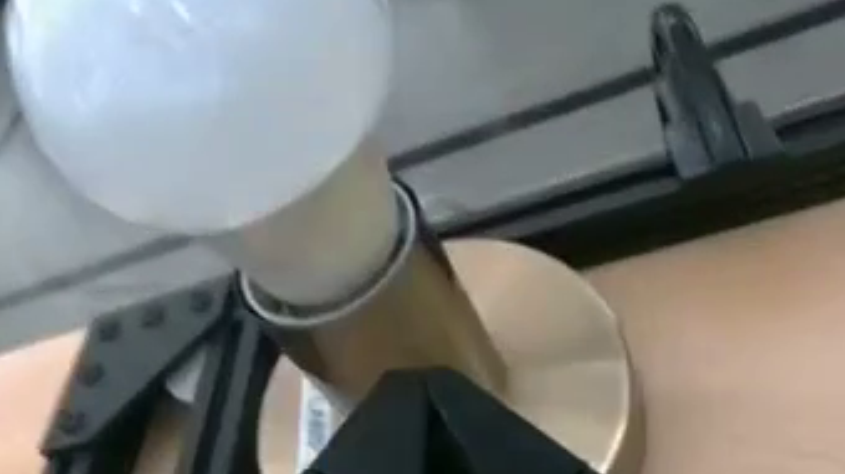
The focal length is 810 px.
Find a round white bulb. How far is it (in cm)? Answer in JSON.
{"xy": [202, 23], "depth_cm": 10.6}
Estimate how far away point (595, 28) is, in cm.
194.1
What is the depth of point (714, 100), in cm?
21.2
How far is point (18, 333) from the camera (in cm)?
217.6
